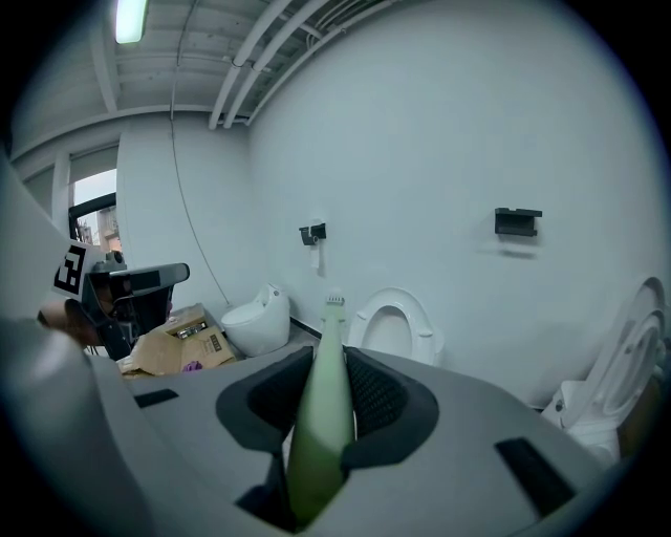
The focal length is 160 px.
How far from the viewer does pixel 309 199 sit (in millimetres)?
1121

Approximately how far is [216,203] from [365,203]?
1.654 metres

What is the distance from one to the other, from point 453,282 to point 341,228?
0.712 metres

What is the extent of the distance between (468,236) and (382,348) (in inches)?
24.04

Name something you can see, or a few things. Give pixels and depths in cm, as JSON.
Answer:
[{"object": "toilet", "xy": [393, 330], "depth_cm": 59.1}, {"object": "brush", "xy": [323, 400], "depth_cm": 7.4}]

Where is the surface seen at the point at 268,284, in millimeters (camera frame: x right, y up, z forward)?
(-618, -127, 1479)

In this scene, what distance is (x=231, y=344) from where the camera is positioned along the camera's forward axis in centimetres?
150.5

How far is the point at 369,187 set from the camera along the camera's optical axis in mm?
794

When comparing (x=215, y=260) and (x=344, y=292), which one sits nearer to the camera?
(x=344, y=292)

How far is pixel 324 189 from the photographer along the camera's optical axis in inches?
39.45

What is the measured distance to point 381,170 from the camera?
2.365ft

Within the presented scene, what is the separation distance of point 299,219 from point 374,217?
0.682 m

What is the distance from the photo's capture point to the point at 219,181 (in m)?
1.446

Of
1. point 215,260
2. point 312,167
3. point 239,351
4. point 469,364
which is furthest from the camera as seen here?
point 215,260

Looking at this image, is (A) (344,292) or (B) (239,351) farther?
(B) (239,351)

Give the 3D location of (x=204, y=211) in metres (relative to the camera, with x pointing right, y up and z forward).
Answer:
(-1.389, 0.660, 1.394)

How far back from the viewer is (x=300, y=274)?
4.797ft

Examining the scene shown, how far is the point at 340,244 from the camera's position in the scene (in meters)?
1.051
